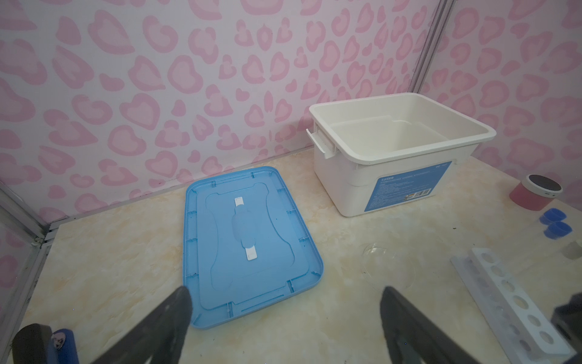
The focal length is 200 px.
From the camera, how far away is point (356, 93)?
694 millimetres

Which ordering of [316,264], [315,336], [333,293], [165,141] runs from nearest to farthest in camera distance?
[315,336], [333,293], [316,264], [165,141]

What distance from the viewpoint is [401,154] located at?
348mm

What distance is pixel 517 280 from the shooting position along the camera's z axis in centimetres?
36.3

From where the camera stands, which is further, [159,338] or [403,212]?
[403,212]

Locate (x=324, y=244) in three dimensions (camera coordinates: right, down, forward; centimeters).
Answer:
(8.5, 12.3, 42.1)

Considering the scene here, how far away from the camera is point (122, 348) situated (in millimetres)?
61

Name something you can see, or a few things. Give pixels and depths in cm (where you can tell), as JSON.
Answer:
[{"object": "clear petri dish", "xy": [389, 263]}, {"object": "white six-hole rack", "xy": [516, 302], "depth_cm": 30.2}]

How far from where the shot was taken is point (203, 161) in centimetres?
58.1

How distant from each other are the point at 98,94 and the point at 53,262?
1.054 ft

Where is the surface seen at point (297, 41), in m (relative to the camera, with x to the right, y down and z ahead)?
(0.037, -0.334, 0.519)

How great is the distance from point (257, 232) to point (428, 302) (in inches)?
12.87

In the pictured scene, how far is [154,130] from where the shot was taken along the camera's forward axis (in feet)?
1.580

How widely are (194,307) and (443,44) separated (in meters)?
0.989

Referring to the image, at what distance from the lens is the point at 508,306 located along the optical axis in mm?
294

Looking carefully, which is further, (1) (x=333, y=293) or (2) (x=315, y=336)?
(1) (x=333, y=293)

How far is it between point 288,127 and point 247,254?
1.283 ft

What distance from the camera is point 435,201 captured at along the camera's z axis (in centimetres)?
50.6
